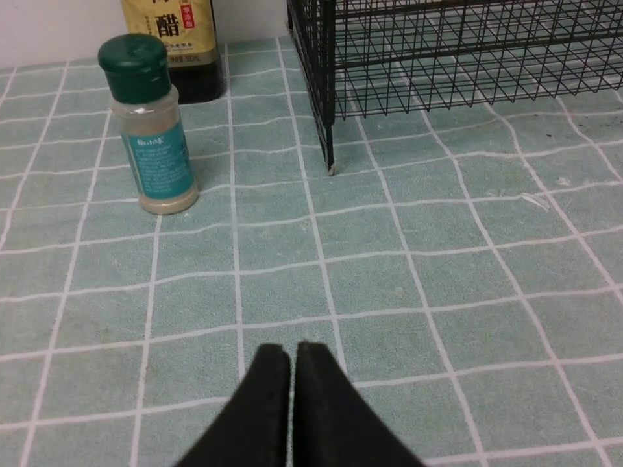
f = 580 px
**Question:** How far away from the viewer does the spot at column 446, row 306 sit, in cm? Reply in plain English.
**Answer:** Measured from the camera, the spot at column 446, row 306 is 30.6cm away.

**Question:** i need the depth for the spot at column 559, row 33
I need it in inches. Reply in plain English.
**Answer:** Seen from the camera, the spot at column 559, row 33 lies at a depth of 21.1in.

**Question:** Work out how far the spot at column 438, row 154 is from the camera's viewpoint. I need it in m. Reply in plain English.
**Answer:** The z-distance from the camera to the spot at column 438, row 154 is 0.407m.

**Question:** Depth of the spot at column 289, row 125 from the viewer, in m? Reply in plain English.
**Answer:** Relative to the camera, the spot at column 289, row 125 sits at a depth of 0.440m.

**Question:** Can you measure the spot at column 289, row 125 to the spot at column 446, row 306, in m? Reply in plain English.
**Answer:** The 3D distance between the spot at column 289, row 125 and the spot at column 446, row 306 comes to 0.199m.

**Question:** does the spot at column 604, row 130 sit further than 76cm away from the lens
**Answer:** no

